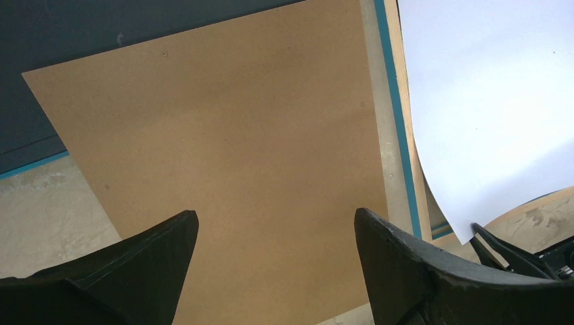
Is the brown board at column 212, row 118 right of the gripper or left of it? Answer: left
Is the sheet at column 489, row 49 located at the right of the gripper, in this picture? Answer: Yep.
Estimate the distance from the camera to the brown board. In mm, please. Answer: 287
Report the depth value at the sheet at column 489, row 49. In mm, please. Answer: 375
